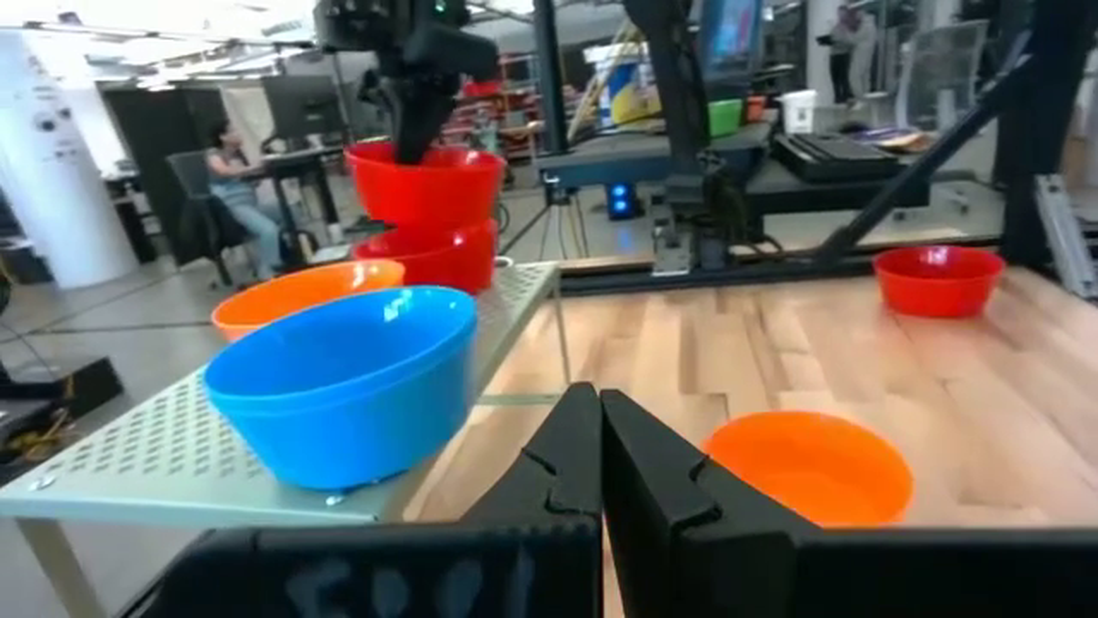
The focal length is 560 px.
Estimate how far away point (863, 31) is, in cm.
394.2
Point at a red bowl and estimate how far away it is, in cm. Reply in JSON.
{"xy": [917, 282], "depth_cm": 64.9}
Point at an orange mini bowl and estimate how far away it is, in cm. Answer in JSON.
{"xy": [314, 285], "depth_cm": 40.3}
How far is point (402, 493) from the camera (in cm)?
23.3
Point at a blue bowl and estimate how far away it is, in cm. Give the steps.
Pixel: (340, 387)
Edges: (236, 430), (472, 351)
Span in pixels = sqrt((472 - 236)**2 + (430 - 351)**2) = 249 px
Real span ~ 9.8 cm
Distance from the camera = focal length * real span / span in pixels = 560 * 9.8 / 249 = 22.0 cm
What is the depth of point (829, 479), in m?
0.40
